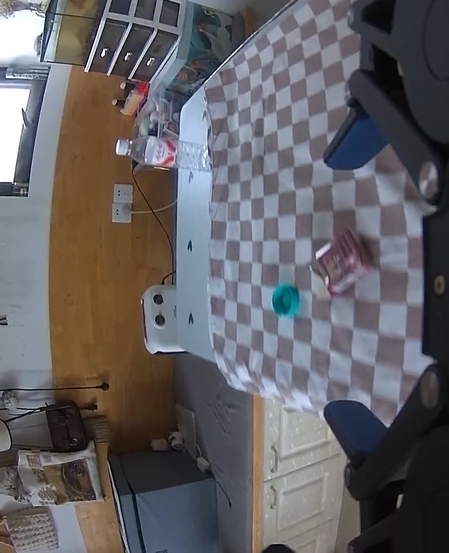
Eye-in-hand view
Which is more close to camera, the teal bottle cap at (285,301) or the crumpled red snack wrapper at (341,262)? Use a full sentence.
Between the teal bottle cap at (285,301) and the crumpled red snack wrapper at (341,262), the one closer to the camera is the crumpled red snack wrapper.
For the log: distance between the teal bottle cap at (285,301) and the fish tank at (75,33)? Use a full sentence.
The real-world distance between the teal bottle cap at (285,301) and the fish tank at (75,33) is approximately 115.9 centimetres.
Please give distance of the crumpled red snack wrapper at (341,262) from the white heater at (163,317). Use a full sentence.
From the crumpled red snack wrapper at (341,262) to the white heater at (163,317) it is 81.3 centimetres.
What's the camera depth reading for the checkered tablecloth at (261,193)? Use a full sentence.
The distance between the lens and the checkered tablecloth at (261,193) is 60.0 centimetres.
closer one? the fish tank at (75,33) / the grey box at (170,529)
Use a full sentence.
Between the fish tank at (75,33) and the grey box at (170,529), the lens is nearest to the fish tank.
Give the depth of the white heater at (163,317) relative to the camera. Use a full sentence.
Along the camera's viewing axis, the white heater at (163,317) is 114.0 centimetres out.
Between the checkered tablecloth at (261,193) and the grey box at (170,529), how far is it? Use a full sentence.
As the crow flies, the grey box at (170,529) to the checkered tablecloth at (261,193) is 124.6 centimetres.
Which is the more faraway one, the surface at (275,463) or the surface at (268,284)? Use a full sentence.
Given the surface at (275,463) and the surface at (268,284), the farther one from the lens is the surface at (275,463).
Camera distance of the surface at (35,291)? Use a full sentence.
By my estimate, the surface at (35,291) is 129.2 centimetres from the camera.
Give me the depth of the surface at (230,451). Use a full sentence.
The distance between the camera and the surface at (230,451) comes out to 112.1 centimetres.
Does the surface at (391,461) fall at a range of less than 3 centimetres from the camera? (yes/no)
No.
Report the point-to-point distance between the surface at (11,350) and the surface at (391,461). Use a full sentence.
The surface at (11,350) and the surface at (391,461) are 148.3 centimetres apart.
